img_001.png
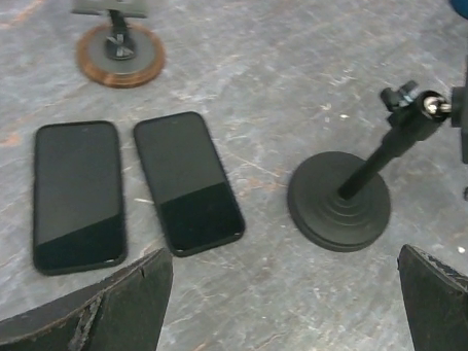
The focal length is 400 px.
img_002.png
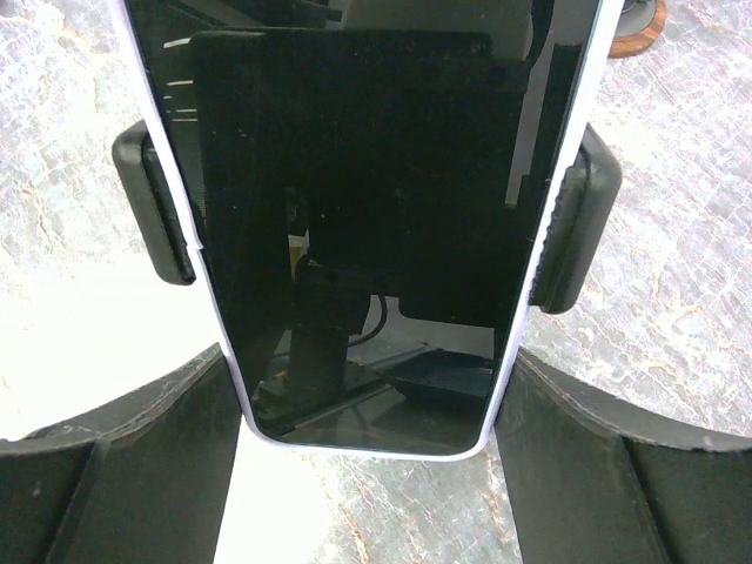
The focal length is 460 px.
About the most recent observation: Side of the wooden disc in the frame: right.
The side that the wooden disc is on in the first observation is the left.
